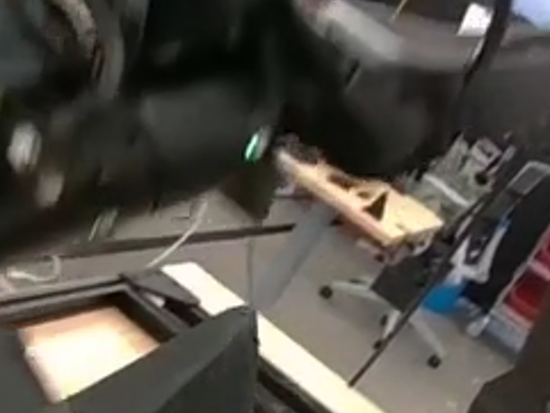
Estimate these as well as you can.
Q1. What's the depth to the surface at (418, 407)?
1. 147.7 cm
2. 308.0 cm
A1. 2. 308.0 cm

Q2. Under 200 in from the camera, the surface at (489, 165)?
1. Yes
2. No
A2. 1. Yes

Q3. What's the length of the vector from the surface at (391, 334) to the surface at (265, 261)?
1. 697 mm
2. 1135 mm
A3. 1. 697 mm

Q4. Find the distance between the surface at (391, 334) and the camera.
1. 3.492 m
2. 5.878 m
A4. 1. 3.492 m

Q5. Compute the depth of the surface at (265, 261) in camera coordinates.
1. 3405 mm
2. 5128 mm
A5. 1. 3405 mm

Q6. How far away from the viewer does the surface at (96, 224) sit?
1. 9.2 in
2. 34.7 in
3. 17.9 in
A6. 1. 9.2 in

